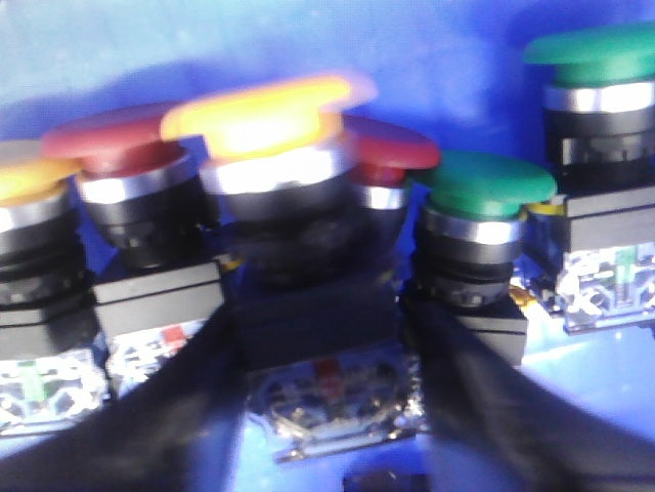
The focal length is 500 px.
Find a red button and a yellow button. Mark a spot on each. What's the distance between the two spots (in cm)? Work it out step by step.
Red button: at (117, 142), depth ≈ 11.3 cm
Yellow button: at (267, 120), depth ≈ 9.6 cm
Offset across the image ≈ 3.6 cm
Depth offset = 11.3 − 9.6 = 1.7 cm
Total distance = √(offset across the image² + depth offset²) = √(3.6² + 1.7²) = 4.0 cm
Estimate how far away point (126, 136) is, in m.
0.113
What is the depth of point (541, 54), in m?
0.125
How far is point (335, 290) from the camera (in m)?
0.105
